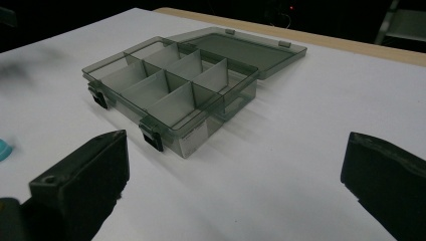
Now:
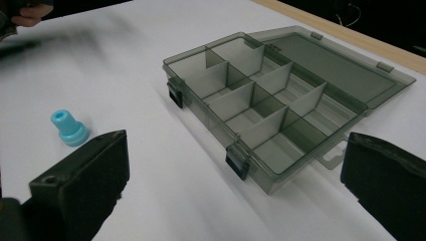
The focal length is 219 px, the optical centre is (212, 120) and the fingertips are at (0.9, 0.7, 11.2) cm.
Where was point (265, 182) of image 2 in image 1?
[175, 144]
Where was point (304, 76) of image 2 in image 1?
[216, 61]
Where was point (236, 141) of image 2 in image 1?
[145, 116]
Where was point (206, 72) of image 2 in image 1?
[122, 71]
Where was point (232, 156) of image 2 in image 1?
[144, 131]
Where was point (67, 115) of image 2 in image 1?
out of view
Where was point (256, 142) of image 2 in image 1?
[174, 119]
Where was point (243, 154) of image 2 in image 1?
[151, 125]
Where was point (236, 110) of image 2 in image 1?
[156, 99]
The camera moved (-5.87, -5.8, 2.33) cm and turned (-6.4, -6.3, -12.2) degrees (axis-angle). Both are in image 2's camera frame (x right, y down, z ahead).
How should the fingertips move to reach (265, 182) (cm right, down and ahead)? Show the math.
Same point in image 1: (175, 144)
Lens distortion: small
With the camera's turn undone = (175, 144) rotated by (6.4, 6.3, 12.2) degrees = (198, 114)
Parallax in y = 114 - 182 = -68 px
Pixels from centre = 114 - 120 = -6 px
Depth = (focal length * move down - pixels from centre * move ahead) / parallax = (219 * (-5.8) - (-6) * 2.33) / (-68) = (-1270.2 - (-13.98)) / (-68) = -1256.22 / (-68) = 18.5 cm
Right of the camera = (x - centre x) * depth / focal length = (265 - 212) * 18.5 / 219 = 4.5 cm
Down from the camera = (y - centre y) * depth / focal length = (182 - 120) * 18.5 / 219 = 5.2 cm
Offset = (right, down, depth) - fingertips = (4.5, 5.2, 18.5) - (0.9, 0.7, 11.2) = (3.6, 4.5, 7.3) cm
If I closed now, would that point be between the fingertips? no
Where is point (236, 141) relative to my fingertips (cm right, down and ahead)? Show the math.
Same point in image 1: (145, 116)
Lens distortion: small
With the camera's turn undone = (145, 116) rotated by (6.4, 6.3, 12.2) degrees = (175, 81)
Parallax in x = 175 - 236 = -61 px
Pixels from centre = 175 - 212 = -37 px
Depth = (focal length * move right - pixels from centre * move ahead) / parallax = (219 * (-5.87) - (-37) * 2.33) / (-61) = (-1285.53 - (-86.21)) / (-61) = -1199.32 / (-61) = 19.7 cm
Right of the camera = (x - centre x) * depth / focal length = (236 - 212) * 19.7 / 219 = 2.2 cm
Down from the camera = (y - centre y) * depth / focal length = (141 - 120) * 19.7 / 219 = 1.9 cm
Offset = (right, down, depth) - fingertips = (2.2, 1.9, 19.7) - (0.9, 0.7, 11.2) = (1.3, 1.2, 8.5) cm
If I closed now, would that point be between the fingertips? no
